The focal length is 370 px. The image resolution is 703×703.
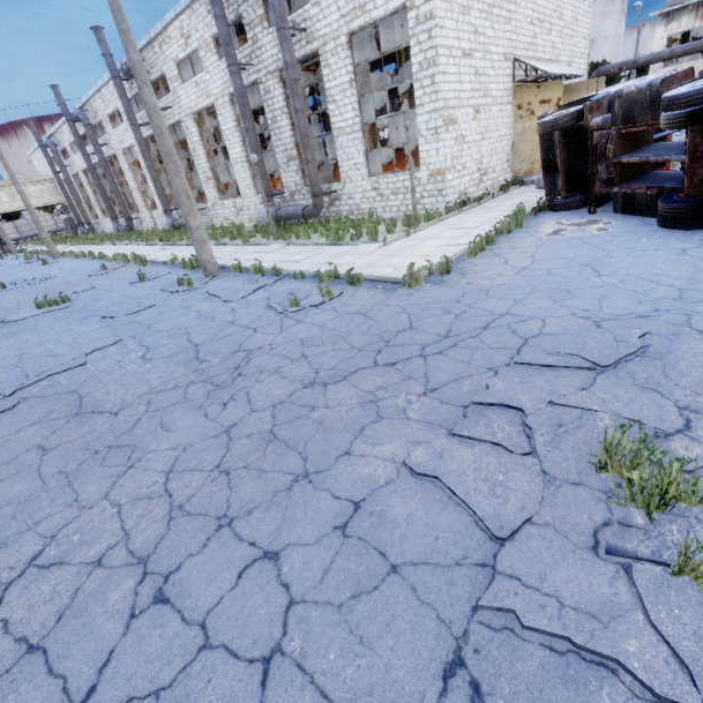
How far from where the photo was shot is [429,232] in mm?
12412

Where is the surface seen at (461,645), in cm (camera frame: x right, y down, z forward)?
(62, 167, 207)

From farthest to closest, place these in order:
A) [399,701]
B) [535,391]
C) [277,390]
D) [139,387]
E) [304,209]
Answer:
1. [304,209]
2. [139,387]
3. [277,390]
4. [535,391]
5. [399,701]

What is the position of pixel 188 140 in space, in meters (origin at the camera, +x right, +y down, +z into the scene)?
(-10.83, -14.06, 24.97)

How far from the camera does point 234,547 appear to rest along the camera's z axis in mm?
2925

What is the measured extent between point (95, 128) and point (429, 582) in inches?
1792

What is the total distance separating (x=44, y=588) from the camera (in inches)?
115

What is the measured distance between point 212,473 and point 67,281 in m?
18.3

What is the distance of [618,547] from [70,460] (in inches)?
215

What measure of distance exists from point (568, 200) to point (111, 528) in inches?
537

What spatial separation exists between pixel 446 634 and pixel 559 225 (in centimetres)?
1083

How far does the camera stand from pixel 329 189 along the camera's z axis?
18.7 m

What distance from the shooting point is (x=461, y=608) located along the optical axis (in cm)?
224

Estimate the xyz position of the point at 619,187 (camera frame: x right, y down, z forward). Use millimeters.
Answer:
(7230, -4410, 9871)

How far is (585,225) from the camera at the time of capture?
964 centimetres

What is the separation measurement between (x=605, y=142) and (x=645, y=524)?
11079 mm

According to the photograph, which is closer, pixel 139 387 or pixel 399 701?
pixel 399 701

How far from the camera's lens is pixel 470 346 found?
200 inches

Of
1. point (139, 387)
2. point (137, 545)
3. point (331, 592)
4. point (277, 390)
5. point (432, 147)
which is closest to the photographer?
point (331, 592)

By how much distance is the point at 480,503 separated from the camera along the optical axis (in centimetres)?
282

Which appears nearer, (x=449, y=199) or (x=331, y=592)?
(x=331, y=592)

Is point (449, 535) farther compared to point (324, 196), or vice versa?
point (324, 196)

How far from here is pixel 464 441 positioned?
344 cm
